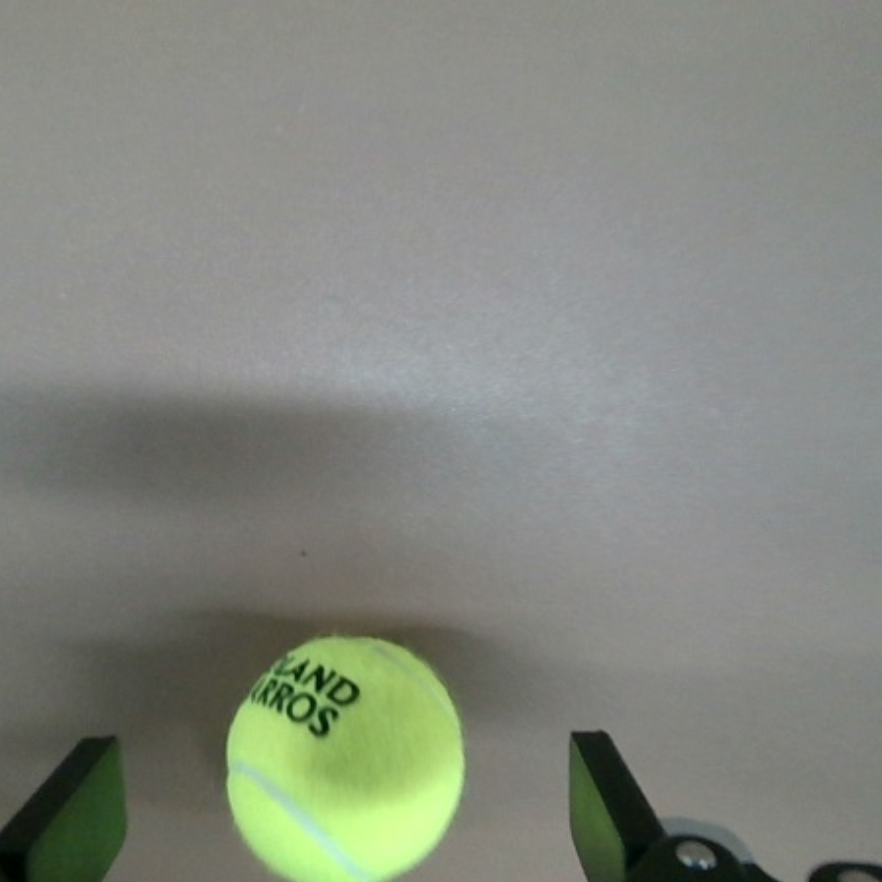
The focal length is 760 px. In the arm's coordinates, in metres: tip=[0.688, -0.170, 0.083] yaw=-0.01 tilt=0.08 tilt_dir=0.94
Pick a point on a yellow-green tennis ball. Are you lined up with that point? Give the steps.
Yellow-green tennis ball: pixel (346, 735)
Where the gripper would land: (348, 703)
Gap right in the image ≈ -0.001 m
Gap up in the image ≈ -0.007 m
Image right, in the arm's axes = (cos(yaw), sin(yaw)) = (cos(-0.01), sin(-0.01)) = (1.000, -0.010)
Image up, in the arm's axes = (-sin(yaw), cos(yaw)) = (0.010, 1.000)
Move = gap right × image right + gap up × image up = -0.001 × (1.000, -0.010) + (-0.007) × (0.010, 1.000) = (-0.001, -0.007) m
Goal = tip + move = (0.688, -0.170) + (-0.001, -0.007) = (0.687, -0.177) m
Length of the move = √((-0.001)² + (-0.007)²) = 0.007 m
Lined up (within 0.02 m)? 0.007 < 0.02, so yes
